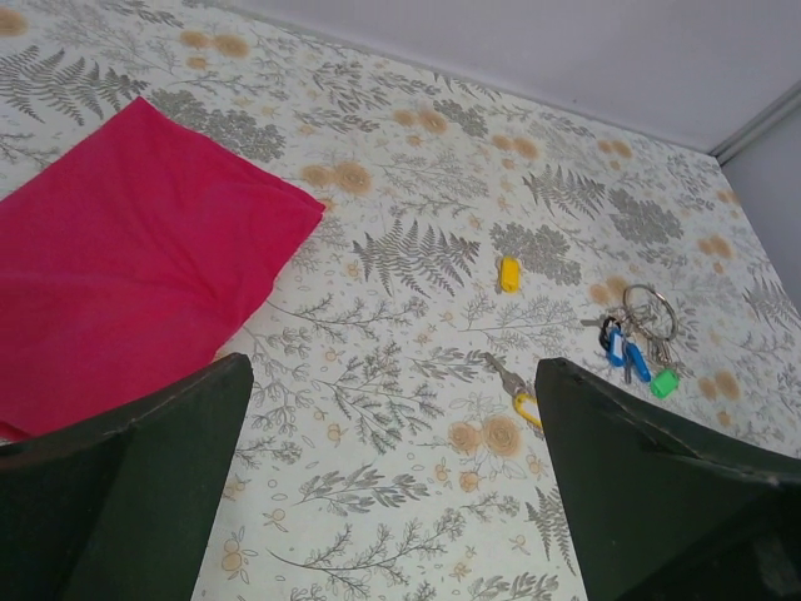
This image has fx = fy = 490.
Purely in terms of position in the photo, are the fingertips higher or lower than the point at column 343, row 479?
higher
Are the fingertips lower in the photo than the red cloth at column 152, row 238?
yes
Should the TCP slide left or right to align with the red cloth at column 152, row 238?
left
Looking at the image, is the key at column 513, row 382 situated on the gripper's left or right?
right
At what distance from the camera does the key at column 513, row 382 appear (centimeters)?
49.0 centimeters
